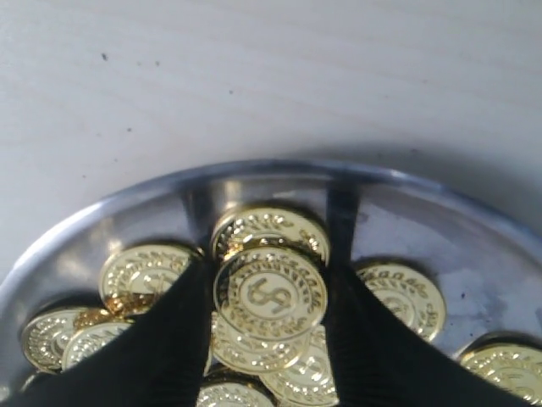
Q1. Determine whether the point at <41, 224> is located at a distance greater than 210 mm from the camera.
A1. no

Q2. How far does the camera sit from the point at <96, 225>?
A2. 119 mm.

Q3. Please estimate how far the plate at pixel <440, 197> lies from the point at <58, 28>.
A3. About 106 mm, straight-line.

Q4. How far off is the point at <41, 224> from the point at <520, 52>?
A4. That's roughly 140 mm.

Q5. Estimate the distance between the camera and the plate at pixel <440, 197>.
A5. Estimated at 109 mm.

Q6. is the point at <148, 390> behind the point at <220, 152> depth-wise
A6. no

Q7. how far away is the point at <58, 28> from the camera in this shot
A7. The point at <58, 28> sits about 106 mm away.

